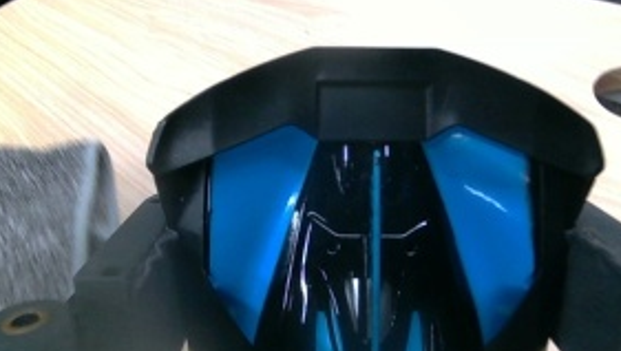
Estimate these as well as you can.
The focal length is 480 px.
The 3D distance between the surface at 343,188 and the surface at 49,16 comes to 49.8 cm.
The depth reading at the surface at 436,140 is 7.2 cm.
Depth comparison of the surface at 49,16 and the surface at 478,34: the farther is the surface at 49,16.
